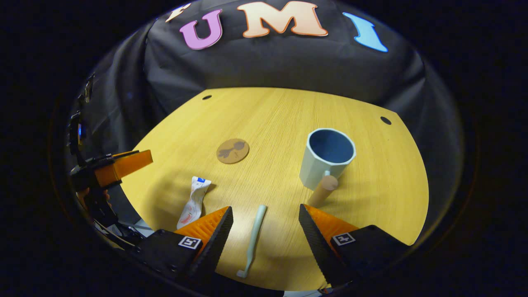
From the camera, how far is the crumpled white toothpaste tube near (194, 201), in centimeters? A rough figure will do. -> 20 cm
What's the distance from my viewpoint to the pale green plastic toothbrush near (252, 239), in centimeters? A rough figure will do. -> 17 cm
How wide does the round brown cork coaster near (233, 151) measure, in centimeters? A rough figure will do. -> 8 cm
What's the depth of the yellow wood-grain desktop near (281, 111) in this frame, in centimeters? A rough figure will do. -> 41 cm
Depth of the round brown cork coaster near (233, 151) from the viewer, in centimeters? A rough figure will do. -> 31 cm
